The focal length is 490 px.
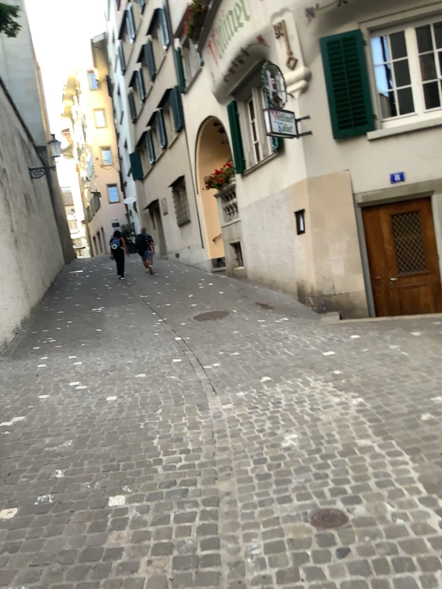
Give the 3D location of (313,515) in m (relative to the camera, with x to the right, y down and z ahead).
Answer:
(0.43, 1.06, 2.27)

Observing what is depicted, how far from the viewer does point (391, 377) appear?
14.0 ft

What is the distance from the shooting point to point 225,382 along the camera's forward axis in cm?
474

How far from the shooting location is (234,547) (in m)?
2.18

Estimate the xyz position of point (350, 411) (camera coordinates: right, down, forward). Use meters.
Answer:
(0.94, 0.90, 3.55)

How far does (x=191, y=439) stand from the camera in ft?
11.3

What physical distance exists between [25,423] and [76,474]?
1318 mm

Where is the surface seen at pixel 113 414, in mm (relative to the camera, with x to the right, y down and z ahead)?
(-917, 1080, 4184)

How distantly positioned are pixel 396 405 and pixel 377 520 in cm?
152

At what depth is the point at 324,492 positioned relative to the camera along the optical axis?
2.47 meters

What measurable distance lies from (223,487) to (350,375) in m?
2.17

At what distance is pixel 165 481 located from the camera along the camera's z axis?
285cm

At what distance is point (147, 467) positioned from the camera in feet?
10.0

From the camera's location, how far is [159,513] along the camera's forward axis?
2506mm

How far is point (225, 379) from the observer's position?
15.8 feet

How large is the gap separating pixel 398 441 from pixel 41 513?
2064 mm
